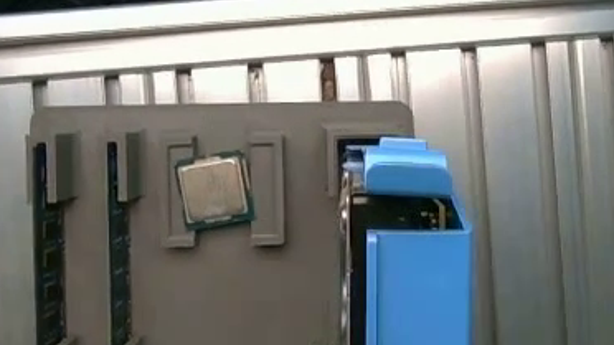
If the processor chip at pixel (x=215, y=192) were packed so it is in the same image column as the disk at pixel (x=418, y=289), would that mean pushing it right? -> Yes.
If you stood beside the camera facing the same way as the lens, which side is the disk at pixel (x=418, y=289) on, right or left? -> Right.
